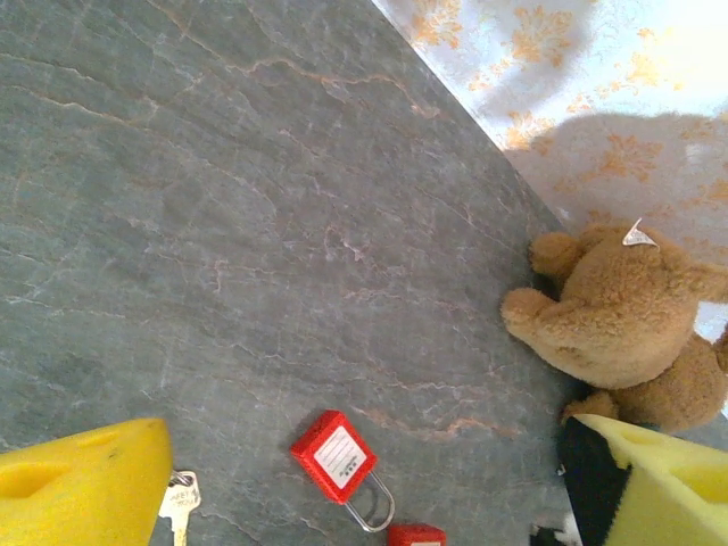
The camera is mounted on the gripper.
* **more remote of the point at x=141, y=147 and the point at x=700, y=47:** the point at x=700, y=47
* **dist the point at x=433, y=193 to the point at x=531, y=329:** 15.0 cm
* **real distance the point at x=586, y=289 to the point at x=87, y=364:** 35.9 cm
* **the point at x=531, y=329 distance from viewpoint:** 39.8 cm
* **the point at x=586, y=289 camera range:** 36.5 cm
